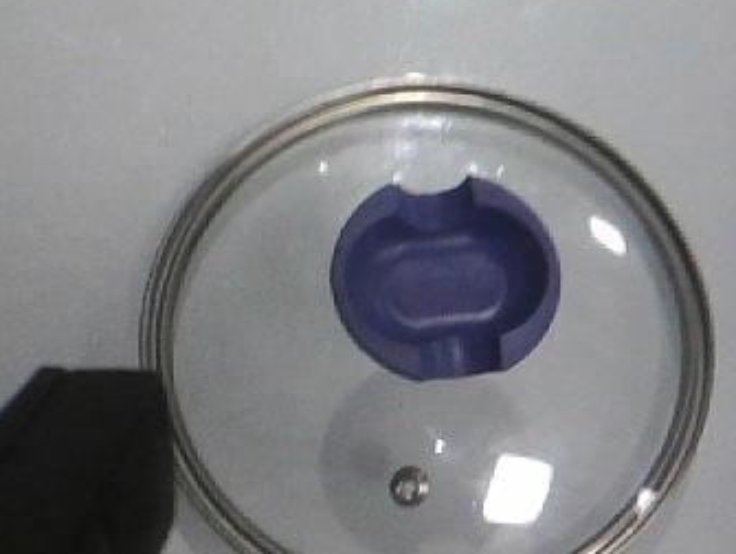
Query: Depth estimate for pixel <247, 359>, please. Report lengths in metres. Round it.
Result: 0.33 metres
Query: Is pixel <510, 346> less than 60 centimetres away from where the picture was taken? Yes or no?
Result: yes
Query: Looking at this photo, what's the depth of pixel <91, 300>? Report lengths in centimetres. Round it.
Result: 34 centimetres
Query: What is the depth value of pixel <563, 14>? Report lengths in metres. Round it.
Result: 0.38 metres
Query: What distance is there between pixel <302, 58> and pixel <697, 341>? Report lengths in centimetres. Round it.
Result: 16 centimetres
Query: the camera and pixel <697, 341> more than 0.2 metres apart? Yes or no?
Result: yes
